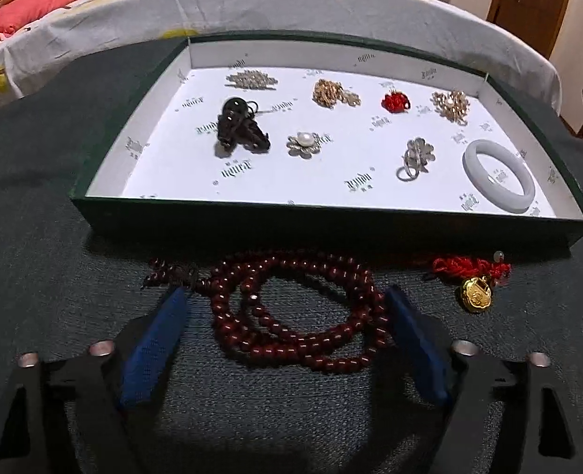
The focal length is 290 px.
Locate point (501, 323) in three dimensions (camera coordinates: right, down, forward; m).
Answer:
(0.112, 0.049, 0.119)

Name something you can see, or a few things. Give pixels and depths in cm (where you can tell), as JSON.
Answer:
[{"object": "red ornament", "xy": [396, 101], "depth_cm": 20.8}, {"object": "silver flower ring", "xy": [414, 158]}, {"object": "gold brooch", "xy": [335, 93], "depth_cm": 21.2}, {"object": "pearl flower brooch", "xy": [304, 144], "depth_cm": 17.1}, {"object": "silver brooch", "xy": [251, 79], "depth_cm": 21.8}, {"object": "green tray", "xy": [332, 223], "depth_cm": 11.2}]

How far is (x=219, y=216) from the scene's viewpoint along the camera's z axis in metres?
0.109

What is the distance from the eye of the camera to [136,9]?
1.108 ft

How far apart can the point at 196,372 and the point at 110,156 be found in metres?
0.121

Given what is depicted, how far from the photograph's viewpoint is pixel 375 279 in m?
0.131

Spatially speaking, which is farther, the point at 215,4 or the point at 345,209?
the point at 215,4

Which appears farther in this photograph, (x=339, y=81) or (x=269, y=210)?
(x=339, y=81)

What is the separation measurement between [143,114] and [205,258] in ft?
0.382

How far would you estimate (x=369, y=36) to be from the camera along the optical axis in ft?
1.253

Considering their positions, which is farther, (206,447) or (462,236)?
(462,236)

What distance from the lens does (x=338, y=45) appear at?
22.8 cm

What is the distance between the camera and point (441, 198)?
0.162m

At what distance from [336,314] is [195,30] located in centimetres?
48.7

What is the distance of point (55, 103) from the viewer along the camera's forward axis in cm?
20.9

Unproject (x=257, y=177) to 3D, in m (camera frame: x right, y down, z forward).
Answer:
(-0.019, -0.033, 0.160)

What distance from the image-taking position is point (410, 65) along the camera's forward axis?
0.782 feet

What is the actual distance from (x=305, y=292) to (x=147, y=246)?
79 millimetres
